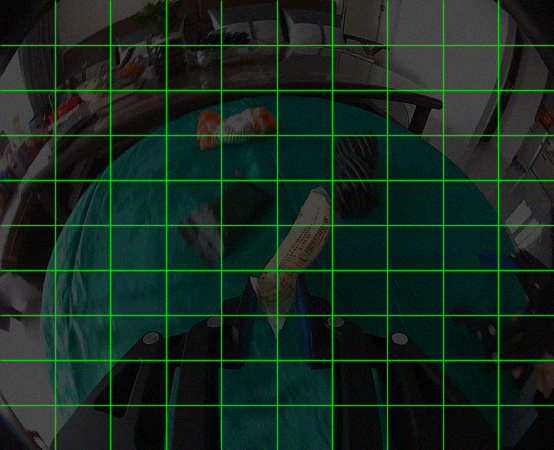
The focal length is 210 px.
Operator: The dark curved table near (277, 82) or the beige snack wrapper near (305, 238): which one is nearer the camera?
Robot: The beige snack wrapper
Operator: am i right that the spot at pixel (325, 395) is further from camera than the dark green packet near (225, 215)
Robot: No
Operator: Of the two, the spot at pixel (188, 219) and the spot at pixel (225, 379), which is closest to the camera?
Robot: The spot at pixel (225, 379)
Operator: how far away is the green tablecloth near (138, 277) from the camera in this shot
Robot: ~5.9 in
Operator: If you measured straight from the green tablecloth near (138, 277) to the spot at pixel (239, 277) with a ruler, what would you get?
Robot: ~3.6 in
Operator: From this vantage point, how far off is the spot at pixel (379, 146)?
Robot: ~10.7 in
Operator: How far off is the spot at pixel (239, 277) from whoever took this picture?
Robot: ~6.2 in
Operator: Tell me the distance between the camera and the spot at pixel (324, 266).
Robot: ~6.5 in
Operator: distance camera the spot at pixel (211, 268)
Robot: ~6.3 in
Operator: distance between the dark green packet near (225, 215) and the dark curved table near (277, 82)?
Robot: ~12.8 in
